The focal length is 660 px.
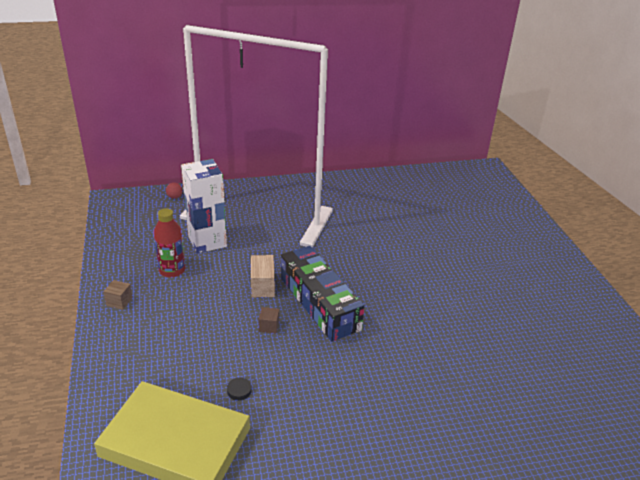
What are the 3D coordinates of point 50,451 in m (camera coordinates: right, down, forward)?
(-0.837, 0.657, 2.048)

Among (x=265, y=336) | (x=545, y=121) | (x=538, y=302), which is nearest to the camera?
(x=265, y=336)

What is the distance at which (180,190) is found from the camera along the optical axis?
1622 mm

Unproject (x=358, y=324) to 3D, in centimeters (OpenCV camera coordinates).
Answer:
(7.4, 16.3, 126.9)

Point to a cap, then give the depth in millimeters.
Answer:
[239, 389], 1140 millimeters

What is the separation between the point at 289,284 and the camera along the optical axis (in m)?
1.367

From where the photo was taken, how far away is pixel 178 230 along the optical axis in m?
1.347

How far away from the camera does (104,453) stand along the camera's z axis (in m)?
1.020

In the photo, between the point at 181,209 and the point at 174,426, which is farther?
the point at 181,209

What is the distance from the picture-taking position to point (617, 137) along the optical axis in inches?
130.16

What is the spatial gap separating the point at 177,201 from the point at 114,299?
0.397 metres

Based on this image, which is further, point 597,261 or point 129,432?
point 597,261

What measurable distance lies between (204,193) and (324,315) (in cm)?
37.2

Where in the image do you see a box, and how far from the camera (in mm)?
[204,205], 1399 mm

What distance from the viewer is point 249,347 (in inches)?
48.72

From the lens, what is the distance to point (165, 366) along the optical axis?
3.909ft

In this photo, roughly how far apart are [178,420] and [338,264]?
53.2cm

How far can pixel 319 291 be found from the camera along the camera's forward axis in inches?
50.08

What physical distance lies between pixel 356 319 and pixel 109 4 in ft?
2.963
